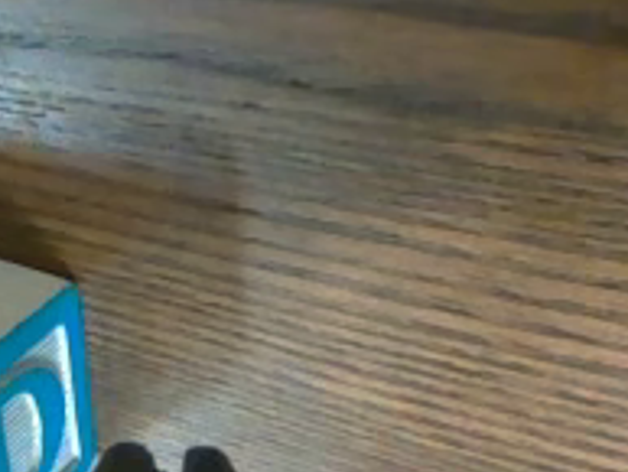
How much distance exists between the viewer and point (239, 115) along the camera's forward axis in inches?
4.40

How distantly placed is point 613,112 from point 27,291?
0.072 m

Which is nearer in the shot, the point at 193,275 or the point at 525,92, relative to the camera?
the point at 525,92

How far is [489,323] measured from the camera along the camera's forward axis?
0.362 ft

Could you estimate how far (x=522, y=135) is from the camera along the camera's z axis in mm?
100

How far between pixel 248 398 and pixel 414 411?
0.021m

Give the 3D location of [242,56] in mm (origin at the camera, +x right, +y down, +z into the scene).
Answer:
(-8, -19, 108)

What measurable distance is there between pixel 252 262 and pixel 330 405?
1.9 cm

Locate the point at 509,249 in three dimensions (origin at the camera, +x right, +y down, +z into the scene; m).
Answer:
(0.018, 0.001, 0.106)

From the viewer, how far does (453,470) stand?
0.397ft

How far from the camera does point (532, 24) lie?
0.310ft

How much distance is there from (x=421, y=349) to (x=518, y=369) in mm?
10

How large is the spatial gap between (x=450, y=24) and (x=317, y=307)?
36 mm

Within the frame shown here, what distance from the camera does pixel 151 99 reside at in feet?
0.379

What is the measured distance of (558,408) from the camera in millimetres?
112

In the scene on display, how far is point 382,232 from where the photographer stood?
0.111 meters

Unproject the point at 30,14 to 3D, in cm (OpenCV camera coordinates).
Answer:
(-3.3, -2.5, 11.8)

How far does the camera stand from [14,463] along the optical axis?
12.8cm

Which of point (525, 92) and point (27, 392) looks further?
point (27, 392)

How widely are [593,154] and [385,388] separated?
0.037 metres
